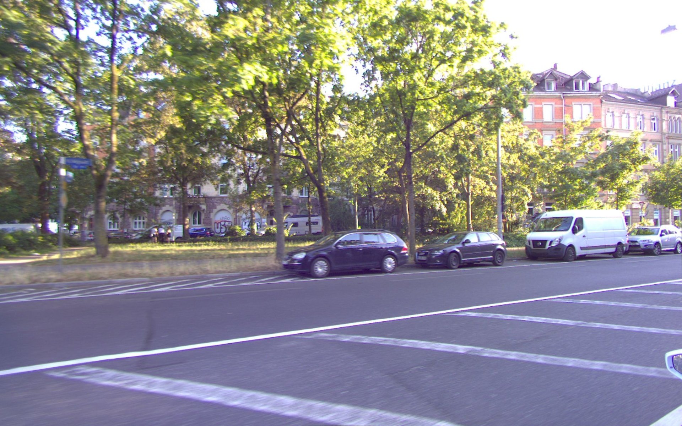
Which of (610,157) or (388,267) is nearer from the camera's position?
(388,267)

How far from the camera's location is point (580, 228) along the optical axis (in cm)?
1694

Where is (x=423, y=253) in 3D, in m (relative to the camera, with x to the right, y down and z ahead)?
(3.04, 1.40, 13.35)

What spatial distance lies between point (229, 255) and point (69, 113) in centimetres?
846

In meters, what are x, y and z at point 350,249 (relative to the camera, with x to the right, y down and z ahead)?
(0.23, 1.05, 11.40)

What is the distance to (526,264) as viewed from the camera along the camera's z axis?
1327 cm

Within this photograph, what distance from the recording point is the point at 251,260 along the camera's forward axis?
40.6 ft

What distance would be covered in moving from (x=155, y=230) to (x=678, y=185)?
4102cm

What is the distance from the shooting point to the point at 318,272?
35.4 ft

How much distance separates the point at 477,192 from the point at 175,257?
22.8 meters

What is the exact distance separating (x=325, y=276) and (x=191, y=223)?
38770mm

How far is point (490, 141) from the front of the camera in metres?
20.4

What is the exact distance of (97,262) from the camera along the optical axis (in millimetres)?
11339

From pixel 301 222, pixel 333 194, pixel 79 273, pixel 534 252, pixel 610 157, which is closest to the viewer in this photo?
pixel 79 273

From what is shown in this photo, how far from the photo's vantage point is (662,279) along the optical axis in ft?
29.5

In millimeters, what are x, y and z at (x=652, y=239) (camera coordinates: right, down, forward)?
(17748, 1328, 20072)

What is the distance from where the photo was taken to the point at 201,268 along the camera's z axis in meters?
11.3

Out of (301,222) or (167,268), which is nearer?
(167,268)

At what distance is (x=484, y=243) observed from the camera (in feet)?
46.6

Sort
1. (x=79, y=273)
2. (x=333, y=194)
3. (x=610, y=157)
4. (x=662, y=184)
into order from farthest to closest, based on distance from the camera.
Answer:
(x=333, y=194) > (x=662, y=184) > (x=610, y=157) > (x=79, y=273)

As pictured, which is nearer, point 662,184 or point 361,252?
point 361,252

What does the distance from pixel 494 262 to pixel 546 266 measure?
7.12 ft

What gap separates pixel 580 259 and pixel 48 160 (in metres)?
34.1
